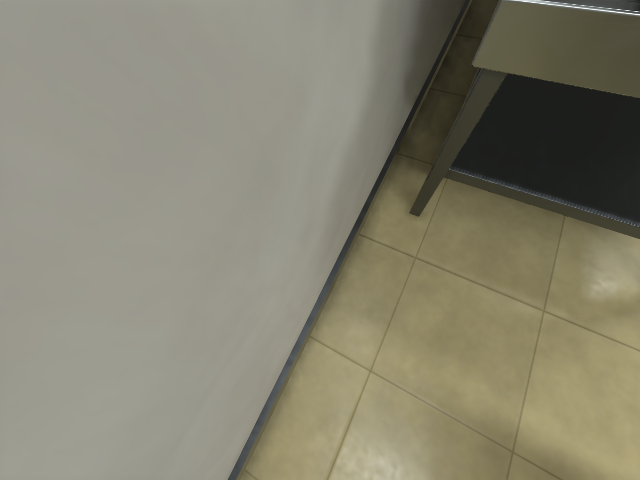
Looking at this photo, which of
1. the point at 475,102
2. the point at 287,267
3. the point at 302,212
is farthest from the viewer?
the point at 475,102

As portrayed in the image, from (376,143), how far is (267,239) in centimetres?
70.2

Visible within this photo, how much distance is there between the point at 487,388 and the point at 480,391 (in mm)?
33

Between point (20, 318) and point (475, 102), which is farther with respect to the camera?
point (475, 102)

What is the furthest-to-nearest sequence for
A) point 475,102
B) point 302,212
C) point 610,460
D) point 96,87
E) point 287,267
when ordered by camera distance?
point 610,460
point 475,102
point 287,267
point 302,212
point 96,87

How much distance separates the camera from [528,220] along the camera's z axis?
48.86 inches

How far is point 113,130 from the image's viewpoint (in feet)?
0.513

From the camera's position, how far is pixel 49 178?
138 mm

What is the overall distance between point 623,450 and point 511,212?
3.369ft

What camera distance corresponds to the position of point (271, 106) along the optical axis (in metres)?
0.287

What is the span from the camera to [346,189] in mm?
782

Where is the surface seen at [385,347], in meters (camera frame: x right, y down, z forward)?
(0.310, 0.509, 1.114)

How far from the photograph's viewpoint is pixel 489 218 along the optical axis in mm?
1270

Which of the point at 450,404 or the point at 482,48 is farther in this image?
the point at 450,404

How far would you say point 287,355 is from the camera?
1005 mm

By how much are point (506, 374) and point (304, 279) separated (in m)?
1.009

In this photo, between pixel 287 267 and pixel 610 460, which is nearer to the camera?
pixel 287 267

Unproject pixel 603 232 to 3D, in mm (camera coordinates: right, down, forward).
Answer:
(1417, -37, 1176)

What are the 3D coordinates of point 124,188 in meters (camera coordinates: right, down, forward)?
(-0.147, -0.039, 0.176)

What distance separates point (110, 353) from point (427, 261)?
1.262m

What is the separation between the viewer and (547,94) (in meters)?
1.011

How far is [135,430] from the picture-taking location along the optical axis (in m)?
0.299

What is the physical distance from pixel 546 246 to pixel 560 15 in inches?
43.90
